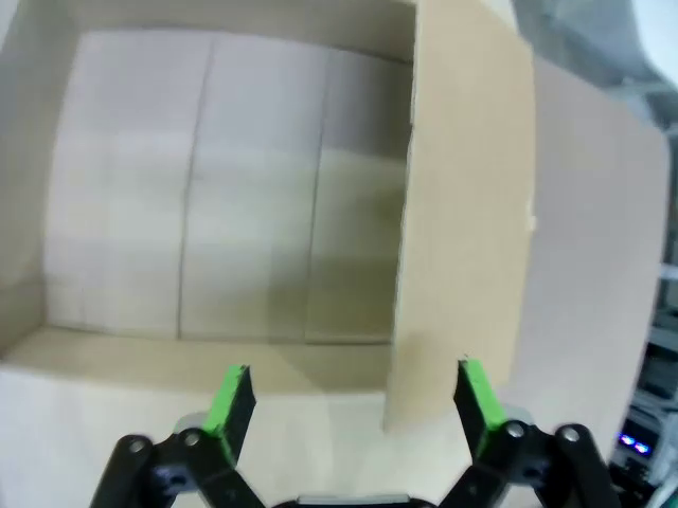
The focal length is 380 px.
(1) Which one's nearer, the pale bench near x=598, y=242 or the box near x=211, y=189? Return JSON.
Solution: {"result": "box"}
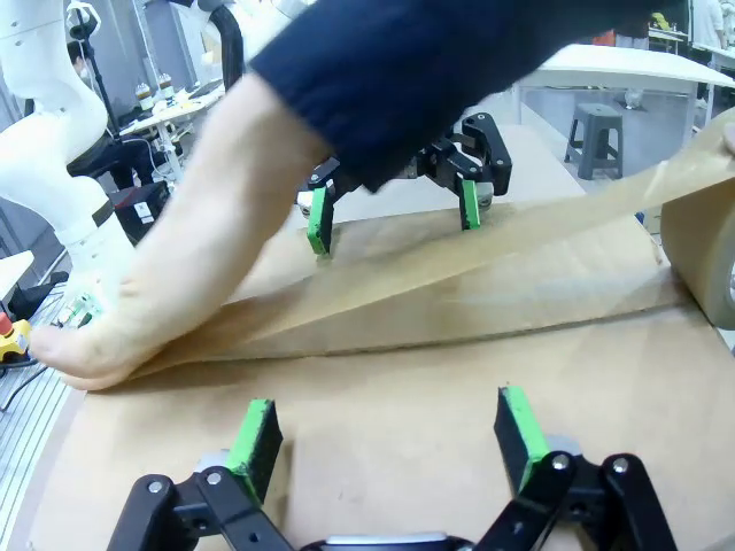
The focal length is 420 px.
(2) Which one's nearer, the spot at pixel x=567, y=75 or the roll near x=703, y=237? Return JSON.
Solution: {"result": "roll near x=703, y=237"}
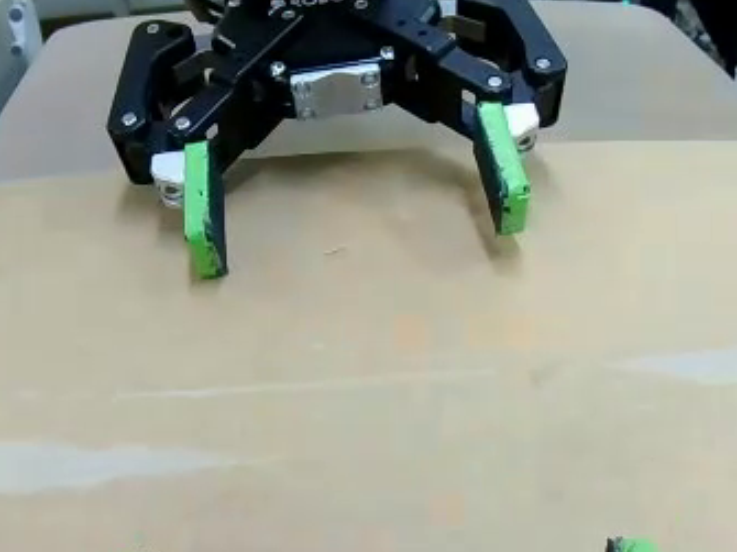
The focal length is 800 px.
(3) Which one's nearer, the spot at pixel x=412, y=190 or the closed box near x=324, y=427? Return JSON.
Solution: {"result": "closed box near x=324, y=427"}
